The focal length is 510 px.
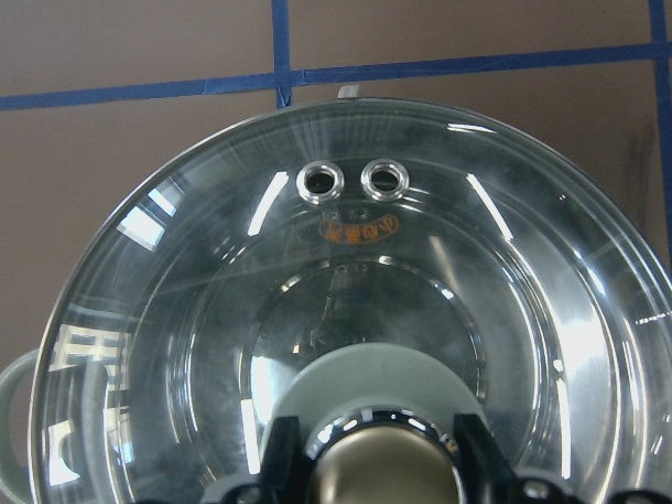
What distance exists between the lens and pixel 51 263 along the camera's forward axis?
32.5cm

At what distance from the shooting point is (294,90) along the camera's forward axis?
324mm

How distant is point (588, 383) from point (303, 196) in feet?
0.46

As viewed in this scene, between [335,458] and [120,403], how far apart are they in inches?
4.46

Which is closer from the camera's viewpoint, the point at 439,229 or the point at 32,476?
the point at 32,476

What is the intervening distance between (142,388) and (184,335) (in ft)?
0.09

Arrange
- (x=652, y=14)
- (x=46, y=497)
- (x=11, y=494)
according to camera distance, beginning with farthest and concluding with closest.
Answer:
1. (x=652, y=14)
2. (x=11, y=494)
3. (x=46, y=497)

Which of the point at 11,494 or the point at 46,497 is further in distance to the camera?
the point at 11,494

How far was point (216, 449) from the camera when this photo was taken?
223 mm

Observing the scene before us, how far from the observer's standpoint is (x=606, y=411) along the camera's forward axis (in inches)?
7.94

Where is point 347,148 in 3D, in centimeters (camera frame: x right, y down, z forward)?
(0.5, -4.2, 20.4)

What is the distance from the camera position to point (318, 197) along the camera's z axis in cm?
21.6

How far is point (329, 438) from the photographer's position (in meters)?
0.13

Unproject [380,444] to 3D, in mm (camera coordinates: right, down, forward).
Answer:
(11, 49, 130)

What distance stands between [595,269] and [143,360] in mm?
183

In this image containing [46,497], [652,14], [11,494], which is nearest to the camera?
[46,497]

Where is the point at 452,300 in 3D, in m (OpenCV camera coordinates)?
(0.052, 0.022, 0.229)

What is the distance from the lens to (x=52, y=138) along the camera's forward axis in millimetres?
327

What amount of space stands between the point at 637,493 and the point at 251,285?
6.38 inches

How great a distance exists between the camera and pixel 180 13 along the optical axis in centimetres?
32.6

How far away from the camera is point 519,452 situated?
0.22 meters
